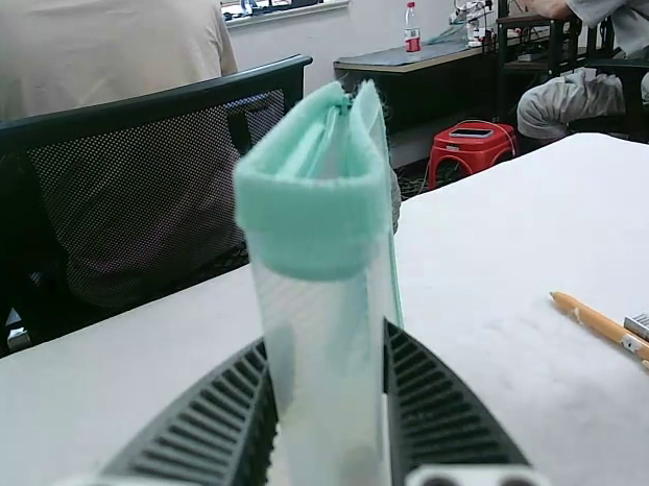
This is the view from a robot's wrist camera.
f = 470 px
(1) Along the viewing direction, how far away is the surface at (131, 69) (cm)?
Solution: Around 71.0 cm
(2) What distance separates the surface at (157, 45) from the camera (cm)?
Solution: Around 72.4 cm
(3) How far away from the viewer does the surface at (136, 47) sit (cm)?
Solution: Around 70.7 cm
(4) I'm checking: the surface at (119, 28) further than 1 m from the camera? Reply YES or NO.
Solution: NO
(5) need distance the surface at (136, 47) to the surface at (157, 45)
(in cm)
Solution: Around 3.2 cm
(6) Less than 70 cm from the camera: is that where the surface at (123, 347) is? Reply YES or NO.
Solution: YES
